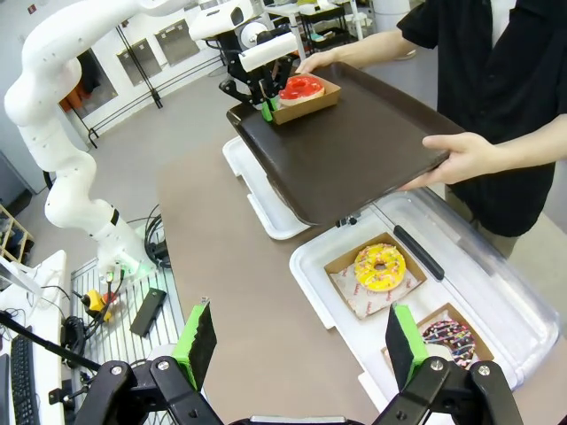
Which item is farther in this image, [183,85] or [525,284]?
[183,85]

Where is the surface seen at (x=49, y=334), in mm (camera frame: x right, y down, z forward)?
(-774, 375, 812)

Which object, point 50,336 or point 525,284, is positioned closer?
point 525,284

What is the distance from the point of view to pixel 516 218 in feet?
1.864

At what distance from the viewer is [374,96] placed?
0.560 m

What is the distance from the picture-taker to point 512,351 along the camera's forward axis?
405 millimetres

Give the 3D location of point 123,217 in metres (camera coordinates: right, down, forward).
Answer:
(-1.308, -0.025, 2.406)

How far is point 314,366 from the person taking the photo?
0.510 metres

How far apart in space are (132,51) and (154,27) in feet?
1.318

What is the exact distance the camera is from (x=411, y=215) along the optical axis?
630 mm

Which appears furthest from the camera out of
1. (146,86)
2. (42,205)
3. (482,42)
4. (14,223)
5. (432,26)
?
(146,86)

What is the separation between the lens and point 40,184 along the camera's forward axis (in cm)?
341.5

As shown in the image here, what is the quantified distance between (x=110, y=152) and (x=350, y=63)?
3.409 metres

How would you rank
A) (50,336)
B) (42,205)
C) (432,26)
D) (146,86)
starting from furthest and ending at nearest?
(146,86)
(42,205)
(50,336)
(432,26)

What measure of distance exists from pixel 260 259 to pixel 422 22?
64.4 cm

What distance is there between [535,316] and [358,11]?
334.2 cm

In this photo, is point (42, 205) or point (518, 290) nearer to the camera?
point (518, 290)

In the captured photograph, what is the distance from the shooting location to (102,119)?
3.645 metres

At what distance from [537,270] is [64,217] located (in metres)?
1.932

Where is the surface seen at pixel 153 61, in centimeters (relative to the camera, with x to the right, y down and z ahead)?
(-164.6, -200.8, 349.4)

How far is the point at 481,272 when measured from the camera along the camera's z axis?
1.657 feet

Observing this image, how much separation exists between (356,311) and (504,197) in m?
0.381

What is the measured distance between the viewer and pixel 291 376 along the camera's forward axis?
509mm
